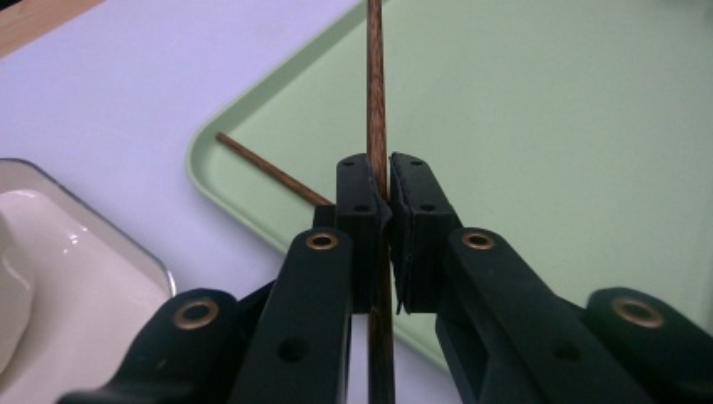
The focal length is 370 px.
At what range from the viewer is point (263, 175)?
0.672 ft

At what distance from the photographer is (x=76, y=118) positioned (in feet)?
0.754

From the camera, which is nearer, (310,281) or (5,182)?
(310,281)

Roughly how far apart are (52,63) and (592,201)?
14.33 inches

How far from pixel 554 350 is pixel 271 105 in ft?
0.711

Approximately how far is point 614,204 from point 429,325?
12.6 cm

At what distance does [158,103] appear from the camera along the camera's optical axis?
0.779ft

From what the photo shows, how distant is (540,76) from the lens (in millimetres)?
252

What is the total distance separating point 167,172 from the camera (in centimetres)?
20.9

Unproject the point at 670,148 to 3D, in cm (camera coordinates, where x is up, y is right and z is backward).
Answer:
(3.2, 19.0, -22.0)

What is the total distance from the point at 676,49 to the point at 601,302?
1.030ft

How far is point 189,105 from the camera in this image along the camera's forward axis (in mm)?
237

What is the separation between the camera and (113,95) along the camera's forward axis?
9.51 inches

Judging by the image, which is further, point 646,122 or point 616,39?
point 616,39

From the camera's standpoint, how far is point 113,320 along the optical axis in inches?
6.48

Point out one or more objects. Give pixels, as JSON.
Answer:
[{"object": "held stick", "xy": [375, 127]}]

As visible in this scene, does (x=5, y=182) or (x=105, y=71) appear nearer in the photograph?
(x=5, y=182)

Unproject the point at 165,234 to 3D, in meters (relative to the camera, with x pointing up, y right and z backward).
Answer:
(-0.017, -0.099, -0.188)
